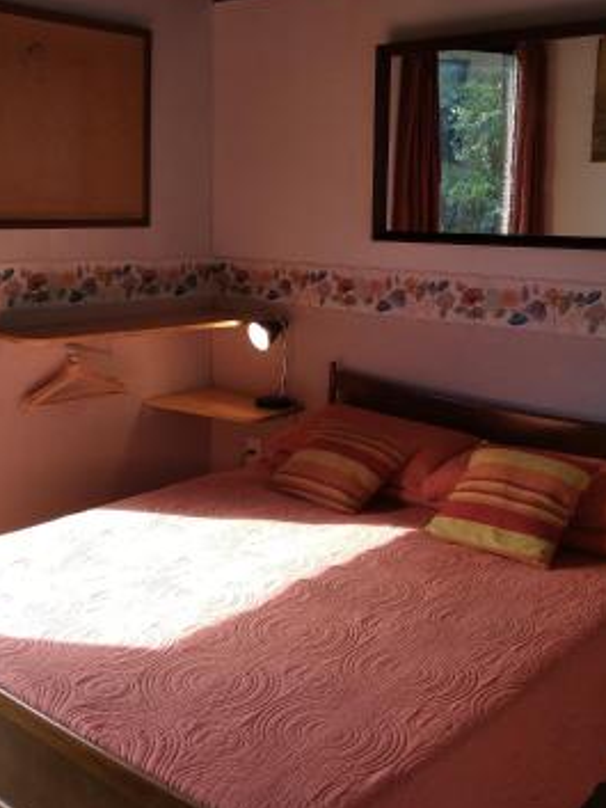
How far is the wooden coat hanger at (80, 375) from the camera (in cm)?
360.4
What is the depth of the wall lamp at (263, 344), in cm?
380.1
